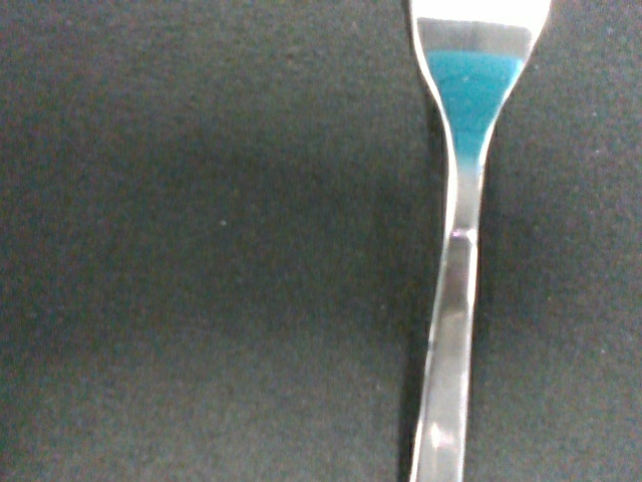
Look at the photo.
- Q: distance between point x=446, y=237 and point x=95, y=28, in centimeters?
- Close to 8.3 cm.
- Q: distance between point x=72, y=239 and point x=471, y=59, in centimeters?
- Close to 8.8 cm.
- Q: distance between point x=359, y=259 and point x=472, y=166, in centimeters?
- Close to 2.9 cm.
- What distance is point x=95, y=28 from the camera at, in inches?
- It's 5.0 in away.
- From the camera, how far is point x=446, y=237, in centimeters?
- 12.4 cm or so.
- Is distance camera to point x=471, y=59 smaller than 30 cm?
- Yes
